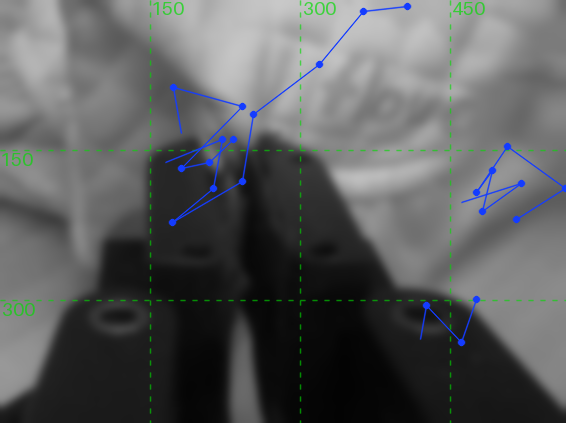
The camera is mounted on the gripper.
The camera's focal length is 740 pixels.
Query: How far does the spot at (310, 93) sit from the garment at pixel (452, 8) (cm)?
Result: 2.9 cm
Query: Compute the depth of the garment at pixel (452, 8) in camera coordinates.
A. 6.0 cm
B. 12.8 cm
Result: B
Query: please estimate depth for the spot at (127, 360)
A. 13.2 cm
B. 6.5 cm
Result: B
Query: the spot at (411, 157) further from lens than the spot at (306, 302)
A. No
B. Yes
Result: B
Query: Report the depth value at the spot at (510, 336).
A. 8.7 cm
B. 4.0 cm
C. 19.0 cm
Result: C
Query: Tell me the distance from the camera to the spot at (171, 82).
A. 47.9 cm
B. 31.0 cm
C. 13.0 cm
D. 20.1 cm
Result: C
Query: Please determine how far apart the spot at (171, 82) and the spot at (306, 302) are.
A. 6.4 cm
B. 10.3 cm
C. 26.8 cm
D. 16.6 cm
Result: A
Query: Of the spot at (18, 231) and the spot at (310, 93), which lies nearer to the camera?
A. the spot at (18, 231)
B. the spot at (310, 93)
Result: B
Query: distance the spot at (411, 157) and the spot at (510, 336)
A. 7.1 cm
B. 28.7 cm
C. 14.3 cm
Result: A
